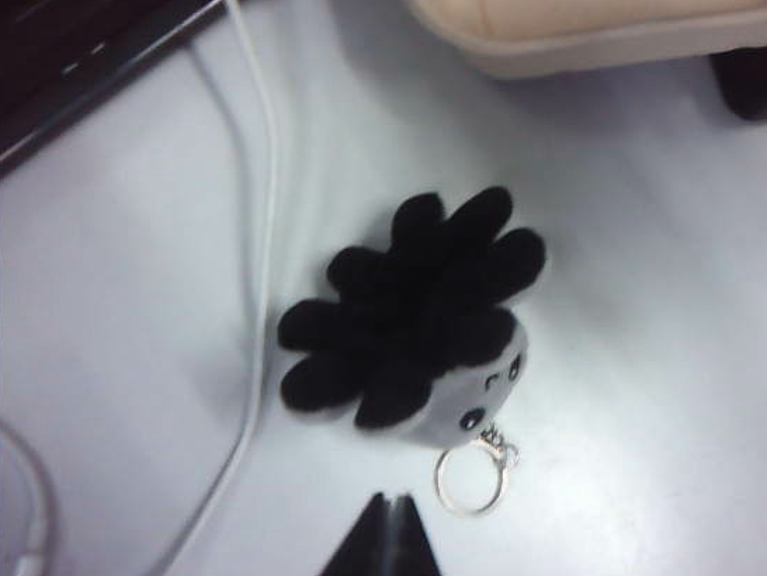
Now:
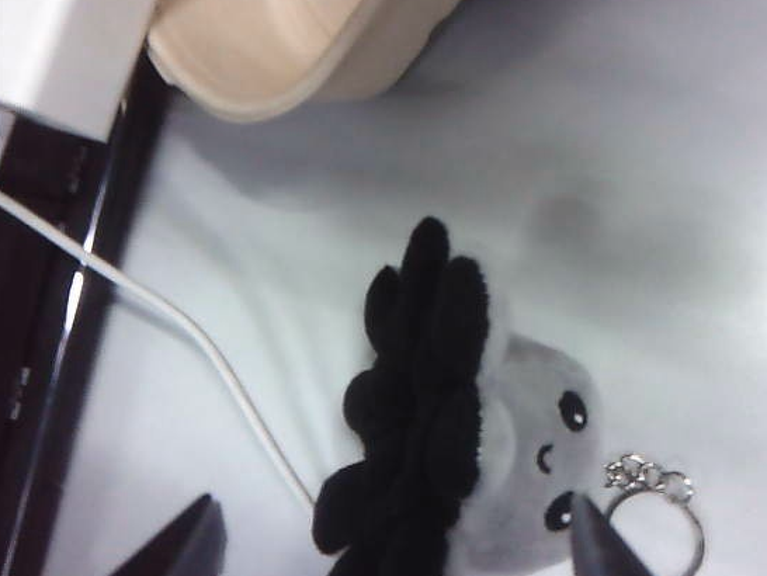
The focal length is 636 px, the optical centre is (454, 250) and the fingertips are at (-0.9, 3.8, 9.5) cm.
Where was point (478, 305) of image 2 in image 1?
[536, 265]
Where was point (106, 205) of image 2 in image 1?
out of view
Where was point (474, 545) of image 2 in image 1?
[435, 402]
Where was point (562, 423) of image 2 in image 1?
[508, 369]
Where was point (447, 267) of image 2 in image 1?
[513, 230]
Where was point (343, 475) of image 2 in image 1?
[323, 305]
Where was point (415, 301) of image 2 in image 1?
[454, 233]
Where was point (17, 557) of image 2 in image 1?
out of view
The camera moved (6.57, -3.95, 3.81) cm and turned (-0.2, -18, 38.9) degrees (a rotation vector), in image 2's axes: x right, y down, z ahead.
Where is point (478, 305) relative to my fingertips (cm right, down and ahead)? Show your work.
Match in image 1: (536, 265)
Lens distortion: small
Without the rotation = (536, 265) rotated by (0.2, 18, -38.9) degrees = (728, 134)
Disparity in x = 728 - 478 = 250 px
Pixels from centre = 728 - 454 = 274 px
Depth = (focal length * move right - pixels from centre * move ahead) / disparity = (636 * 6.57 - 274 * 3.81) / 250 = (4178.52 - 1043.94) / 250 = 3134.58 / 250 = 12.5 cm
Right of the camera = (x - centre x) * depth / focal length = (478 - 454) * 12.5 / 636 = 0.5 cm
Down from the camera = (y - centre y) * depth / focal length = (305 - 250) * 12.5 / 636 = 1.1 cm
From the fingertips = (right, down, depth) - fingertips = (0.5, 1.1, 12.5) - (-0.9, 3.8, 9.5) = (1.4, -2.7, 3.0) cm
Between the fingers? no
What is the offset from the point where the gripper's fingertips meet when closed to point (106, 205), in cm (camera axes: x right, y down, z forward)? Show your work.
Match in image 1: out of view, so can't triangulate
Depth ~ 20.6 cm
Right of the camera = (x - centre x) * depth / focal length = (106 - 454) * 20.6 / 636 = -11.3 cm
Down from the camera = (y - centre y) * depth / focal length = (205 - 250) * 20.6 / 636 = -1.5 cm
From the fingertips = (right, down, depth) - fingertips = (-11.3, -1.5, 20.6) - (-0.9, 3.8, 9.5) = (-10.4, -5.3, 11.1) cm
Between the fingers? no
